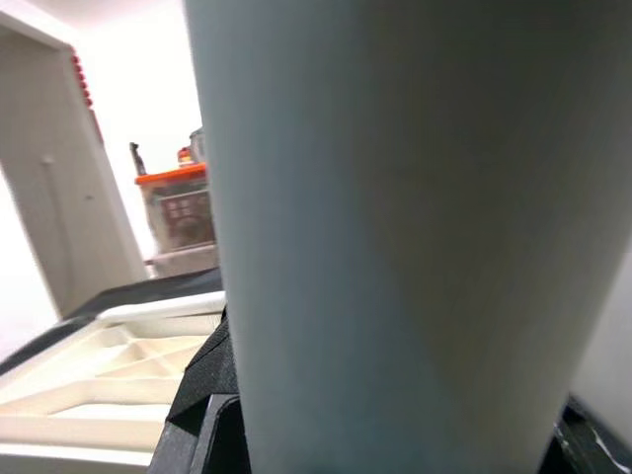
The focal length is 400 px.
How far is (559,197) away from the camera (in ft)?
0.142

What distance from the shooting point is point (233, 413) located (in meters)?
0.067

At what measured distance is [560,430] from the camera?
6.3 cm

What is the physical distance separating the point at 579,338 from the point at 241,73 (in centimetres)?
5.5

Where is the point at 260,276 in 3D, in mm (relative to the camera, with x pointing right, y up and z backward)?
(-7, -5, -52)

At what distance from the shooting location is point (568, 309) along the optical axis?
5.0 cm

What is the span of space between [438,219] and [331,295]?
1.6 cm

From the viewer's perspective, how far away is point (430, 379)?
52 mm

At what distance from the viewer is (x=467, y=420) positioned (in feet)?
0.180

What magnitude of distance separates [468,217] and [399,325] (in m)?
0.015

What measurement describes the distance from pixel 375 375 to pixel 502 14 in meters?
0.043

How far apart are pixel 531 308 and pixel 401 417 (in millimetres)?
23

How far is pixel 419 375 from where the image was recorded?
0.169 ft

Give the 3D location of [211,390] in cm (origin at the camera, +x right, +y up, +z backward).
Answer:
(-1.8, -2.7, -6.9)

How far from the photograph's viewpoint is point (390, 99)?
4.1 cm

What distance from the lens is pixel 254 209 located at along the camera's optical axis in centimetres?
4.9

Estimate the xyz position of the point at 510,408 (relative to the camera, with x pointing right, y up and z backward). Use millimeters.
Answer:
(27, -24, -55)
